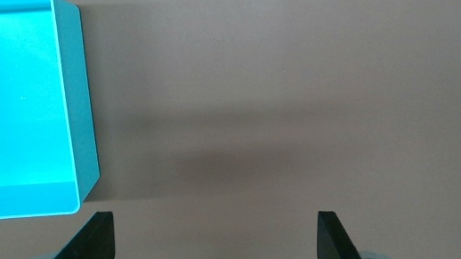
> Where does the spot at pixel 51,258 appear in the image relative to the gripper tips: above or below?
below
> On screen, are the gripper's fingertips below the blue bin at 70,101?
yes
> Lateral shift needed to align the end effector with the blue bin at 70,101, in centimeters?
22.8 to the left
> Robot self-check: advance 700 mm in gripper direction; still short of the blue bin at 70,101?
no
